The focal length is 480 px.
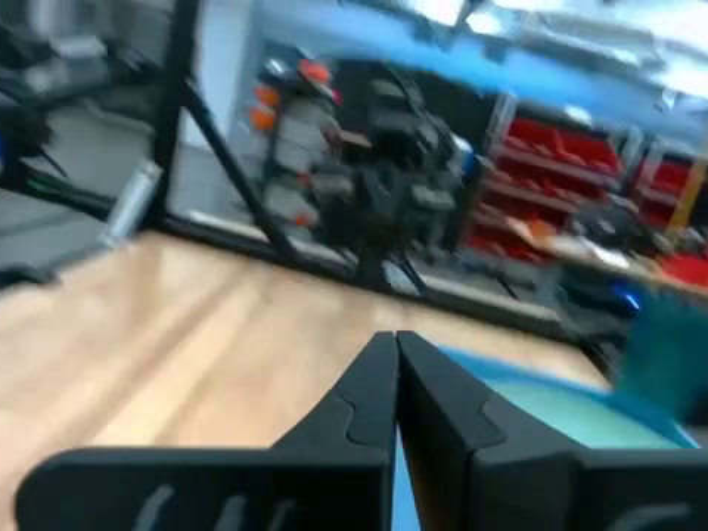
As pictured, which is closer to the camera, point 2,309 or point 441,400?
point 441,400

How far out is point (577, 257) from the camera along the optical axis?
7.879ft

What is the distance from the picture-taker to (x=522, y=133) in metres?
3.596

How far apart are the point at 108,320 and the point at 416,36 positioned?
4065 millimetres

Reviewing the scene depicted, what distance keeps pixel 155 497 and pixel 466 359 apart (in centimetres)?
54.8

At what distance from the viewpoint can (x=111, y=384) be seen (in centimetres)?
37.3

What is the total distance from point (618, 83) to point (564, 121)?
0.770 metres

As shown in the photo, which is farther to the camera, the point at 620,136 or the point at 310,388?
the point at 620,136

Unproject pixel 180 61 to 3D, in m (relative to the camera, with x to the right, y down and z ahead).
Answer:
(-0.244, -0.288, 0.664)

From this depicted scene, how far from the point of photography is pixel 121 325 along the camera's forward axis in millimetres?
460

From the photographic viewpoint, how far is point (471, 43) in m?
3.892

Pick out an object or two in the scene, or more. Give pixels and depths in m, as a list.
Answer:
- cup (676,354): 0.475 m

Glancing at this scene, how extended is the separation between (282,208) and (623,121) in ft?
9.880

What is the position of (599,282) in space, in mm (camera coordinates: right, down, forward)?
(1455, 101, 2833)

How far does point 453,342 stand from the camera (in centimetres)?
65.0

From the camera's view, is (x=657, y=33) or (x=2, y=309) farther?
(x=657, y=33)

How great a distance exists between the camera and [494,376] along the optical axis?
55.4 centimetres

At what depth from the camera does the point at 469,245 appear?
12.353 feet
